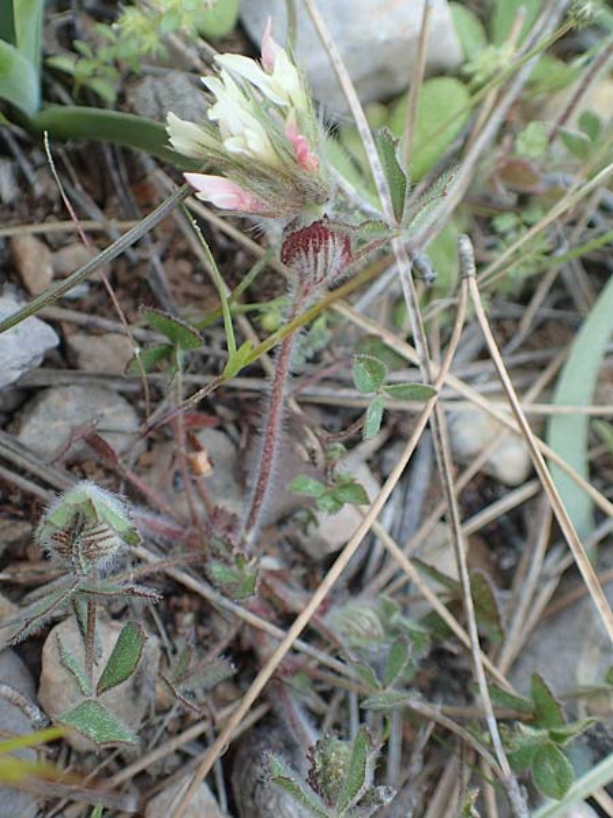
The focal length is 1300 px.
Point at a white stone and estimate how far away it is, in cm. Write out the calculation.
Pixel: (75, 416)
Endpoints: (21, 423), (136, 415)
Span in the image = sqrt((136 - 21)^2 + (423 - 415)^2) = 115 px
Real span ≈ 1.9 cm
Depth = focal length * real span / span in the image = 1300 * 1.9 / 115 = 21.5 cm
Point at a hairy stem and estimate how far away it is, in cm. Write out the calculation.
Pixel: (271, 430)
Endpoints: (249, 544), (299, 288)
Span in the image = sqrt((299 - 249)^2 + (544 - 288)^2) = 261 px
Real span ≈ 4.2 cm
Depth = focal length * real span / span in the image = 1300 * 4.2 / 261 = 20.9 cm
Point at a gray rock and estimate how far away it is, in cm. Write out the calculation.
Pixel: (113, 698)
Endpoints: (42, 665), (153, 689)
Span in the image = sqrt((153 - 42)^2 + (689 - 665)^2) = 114 px
Real span ≈ 1.7 cm
Depth = focal length * real span / span in the image = 1300 * 1.7 / 114 = 19.4 cm
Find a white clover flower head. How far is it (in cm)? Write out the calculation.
Pixel: (256, 138)
Endpoints: (240, 55), (273, 217)
Span in the image = sqrt((273 - 240)^2 + (217 - 55)^2) = 165 px
Real span ≈ 2.3 cm
Depth = focal length * real span / span in the image = 1300 * 2.3 / 165 = 18.1 cm
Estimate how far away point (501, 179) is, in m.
0.25
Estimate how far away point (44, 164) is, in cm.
22.9
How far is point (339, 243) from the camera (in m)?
0.18
